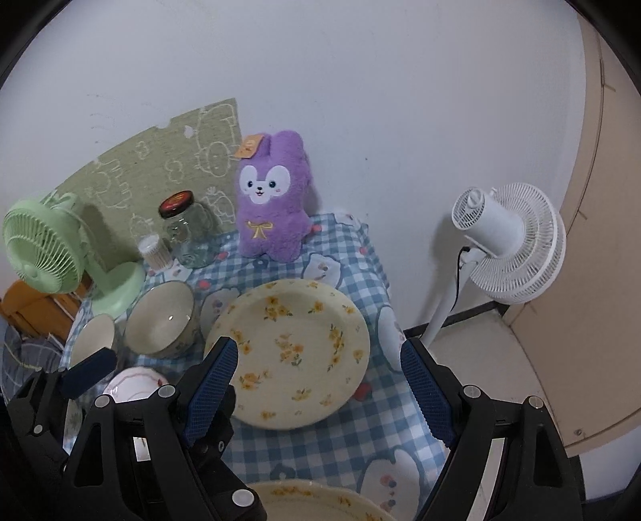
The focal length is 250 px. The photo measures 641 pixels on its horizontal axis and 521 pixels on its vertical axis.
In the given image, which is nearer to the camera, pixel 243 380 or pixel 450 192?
pixel 243 380

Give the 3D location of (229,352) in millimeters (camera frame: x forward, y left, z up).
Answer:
(105, 41, -36)

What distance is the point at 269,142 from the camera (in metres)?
0.37

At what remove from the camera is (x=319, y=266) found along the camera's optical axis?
405 mm

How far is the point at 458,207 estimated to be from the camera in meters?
0.44

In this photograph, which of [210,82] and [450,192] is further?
[450,192]

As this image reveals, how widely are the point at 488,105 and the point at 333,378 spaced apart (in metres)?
0.65

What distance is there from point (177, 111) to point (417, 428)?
591 millimetres

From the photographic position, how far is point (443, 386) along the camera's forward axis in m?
0.07

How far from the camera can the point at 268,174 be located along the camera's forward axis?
361mm

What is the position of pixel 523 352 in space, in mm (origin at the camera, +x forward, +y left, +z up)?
(882, -1034, -389)

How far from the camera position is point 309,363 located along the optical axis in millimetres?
292

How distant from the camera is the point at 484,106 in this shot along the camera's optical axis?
1.217 feet

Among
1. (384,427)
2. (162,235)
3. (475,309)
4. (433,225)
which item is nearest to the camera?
(384,427)

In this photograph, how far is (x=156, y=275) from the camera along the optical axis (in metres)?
0.45

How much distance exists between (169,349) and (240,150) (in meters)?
0.33

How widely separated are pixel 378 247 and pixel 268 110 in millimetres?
422

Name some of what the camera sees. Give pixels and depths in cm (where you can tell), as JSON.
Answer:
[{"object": "white floor fan", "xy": [509, 245], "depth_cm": 40.0}, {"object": "wooden chair", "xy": [32, 309]}]
